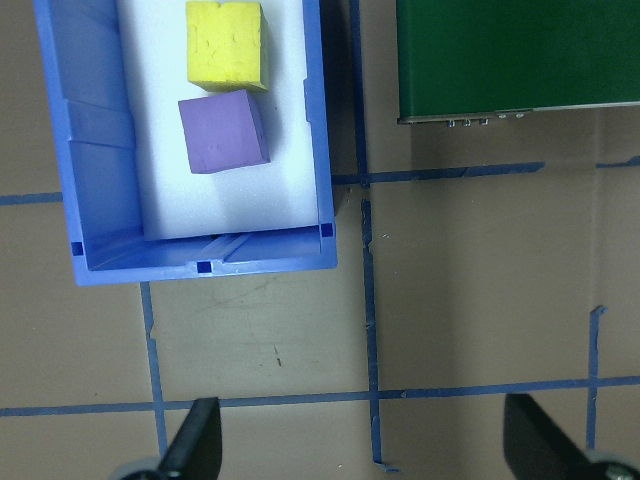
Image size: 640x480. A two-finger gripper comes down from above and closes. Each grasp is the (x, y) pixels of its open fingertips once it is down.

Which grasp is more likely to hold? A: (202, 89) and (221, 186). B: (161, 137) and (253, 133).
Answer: A

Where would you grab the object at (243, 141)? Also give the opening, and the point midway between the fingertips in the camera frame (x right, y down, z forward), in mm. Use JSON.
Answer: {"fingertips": [[183, 143], [273, 128]], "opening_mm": 82, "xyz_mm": [-85, -93, 410]}

